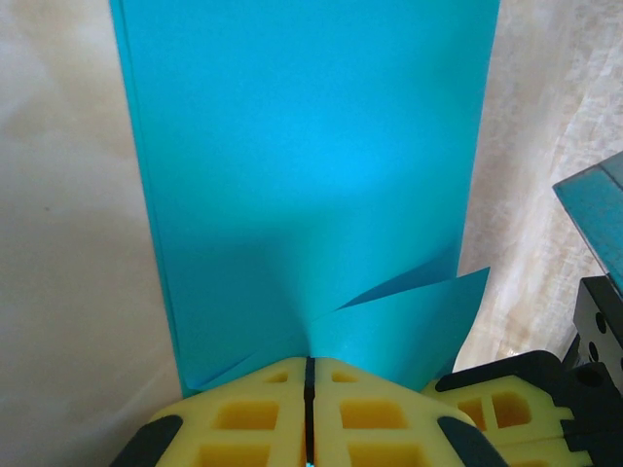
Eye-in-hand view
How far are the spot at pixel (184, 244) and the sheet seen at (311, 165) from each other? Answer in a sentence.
It comes to 3.1 centimeters.
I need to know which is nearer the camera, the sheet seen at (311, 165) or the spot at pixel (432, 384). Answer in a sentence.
The sheet seen at (311, 165) is nearer the lens.
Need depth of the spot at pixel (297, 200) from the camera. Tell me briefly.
About 7.8 centimeters from the camera.
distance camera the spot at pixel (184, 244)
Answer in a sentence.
It's about 6.3 centimeters away.
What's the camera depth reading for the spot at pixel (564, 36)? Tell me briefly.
16.2 centimeters, roughly.
